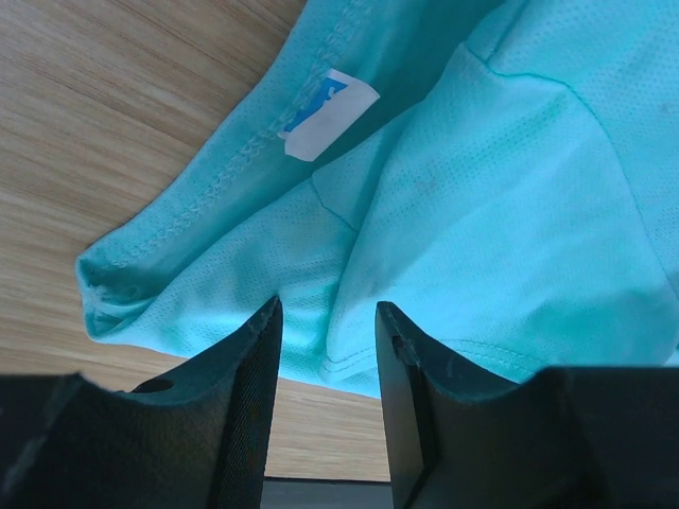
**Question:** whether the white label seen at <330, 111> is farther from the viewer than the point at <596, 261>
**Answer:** no

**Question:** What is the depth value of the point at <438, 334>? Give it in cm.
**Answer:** Depth: 18.9cm.

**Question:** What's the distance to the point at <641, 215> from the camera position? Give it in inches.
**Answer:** Depth: 5.9in.

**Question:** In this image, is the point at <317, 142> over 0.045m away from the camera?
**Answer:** yes

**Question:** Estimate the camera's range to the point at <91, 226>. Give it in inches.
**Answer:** 4.9in, roughly.

